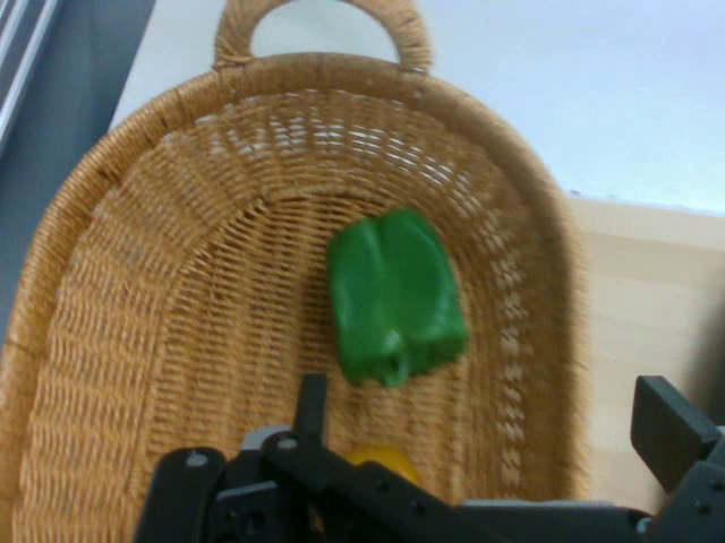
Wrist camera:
Determine whether the green pepper is narrower than 3.4 cm.
A. No
B. Yes
A.
How far does the green pepper lie from the point of view of this shot?
A. 15.4 cm
B. 31.7 cm
C. 7.5 cm
B.
